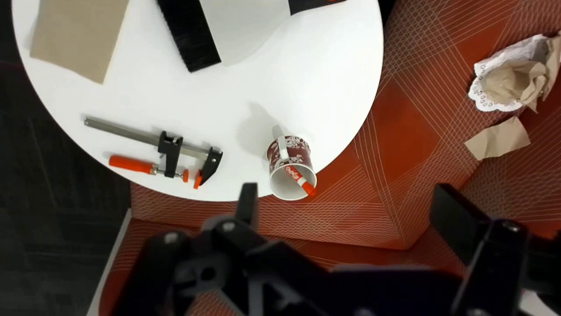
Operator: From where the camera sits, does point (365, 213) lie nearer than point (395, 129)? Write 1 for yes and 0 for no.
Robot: 0
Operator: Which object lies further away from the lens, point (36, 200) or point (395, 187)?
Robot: Point (36, 200).
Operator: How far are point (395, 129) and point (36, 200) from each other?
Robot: 164.8 centimetres.
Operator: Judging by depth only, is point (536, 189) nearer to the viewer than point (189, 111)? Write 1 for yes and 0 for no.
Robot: 0
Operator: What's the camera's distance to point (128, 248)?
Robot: 107.9 centimetres.
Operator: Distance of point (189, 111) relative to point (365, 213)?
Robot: 89.0 centimetres.
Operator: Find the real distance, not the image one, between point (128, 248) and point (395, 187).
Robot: 96.4 centimetres.
